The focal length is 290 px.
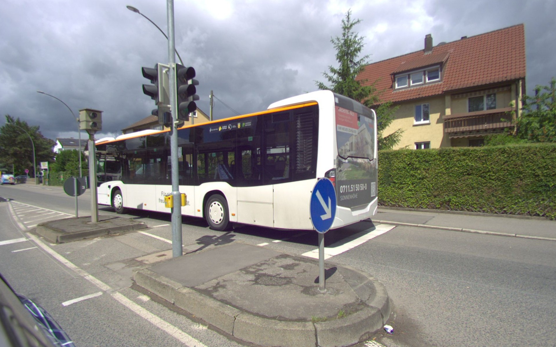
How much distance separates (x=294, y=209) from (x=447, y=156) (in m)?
6.18

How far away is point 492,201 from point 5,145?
73.3 m

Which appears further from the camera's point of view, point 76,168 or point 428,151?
point 76,168

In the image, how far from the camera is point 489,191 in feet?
28.4

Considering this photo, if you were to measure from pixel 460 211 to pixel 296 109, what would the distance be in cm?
662

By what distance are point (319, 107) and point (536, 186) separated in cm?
680

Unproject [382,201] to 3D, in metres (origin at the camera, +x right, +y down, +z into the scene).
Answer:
(2.15, 0.56, 6.06)

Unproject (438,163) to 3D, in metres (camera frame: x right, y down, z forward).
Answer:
(5.17, -0.31, 9.46)

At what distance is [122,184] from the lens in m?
10.7

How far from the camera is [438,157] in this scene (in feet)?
31.1

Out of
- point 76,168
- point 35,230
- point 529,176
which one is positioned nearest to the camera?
point 35,230

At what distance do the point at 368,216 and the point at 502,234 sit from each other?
11.8 ft

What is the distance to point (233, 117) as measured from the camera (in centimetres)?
709

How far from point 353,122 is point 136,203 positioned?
8180mm

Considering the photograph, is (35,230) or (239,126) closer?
(239,126)

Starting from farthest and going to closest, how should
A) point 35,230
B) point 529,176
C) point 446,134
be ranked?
1. point 446,134
2. point 529,176
3. point 35,230

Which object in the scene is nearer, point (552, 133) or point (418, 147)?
point (418, 147)

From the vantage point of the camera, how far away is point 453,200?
925cm

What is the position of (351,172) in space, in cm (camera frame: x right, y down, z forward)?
(130, -2, 514)

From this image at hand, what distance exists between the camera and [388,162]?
21.0 feet

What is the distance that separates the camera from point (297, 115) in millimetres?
5868

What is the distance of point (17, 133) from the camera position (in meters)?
55.4

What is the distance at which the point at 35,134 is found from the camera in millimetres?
55960
